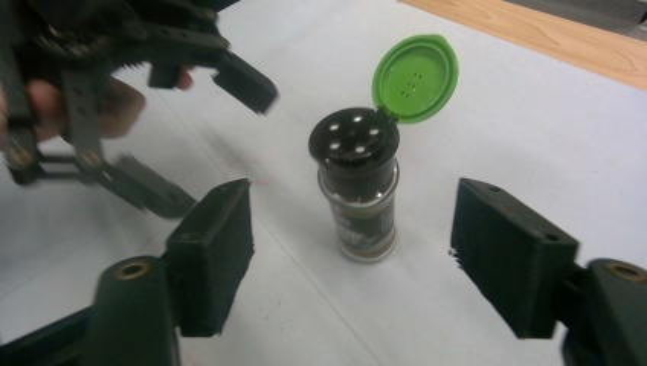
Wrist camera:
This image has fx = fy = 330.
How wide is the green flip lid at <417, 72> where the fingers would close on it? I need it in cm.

Around 3.7 cm across.

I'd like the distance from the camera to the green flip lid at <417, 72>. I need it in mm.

The camera is 152 mm from the green flip lid at <417, 72>.

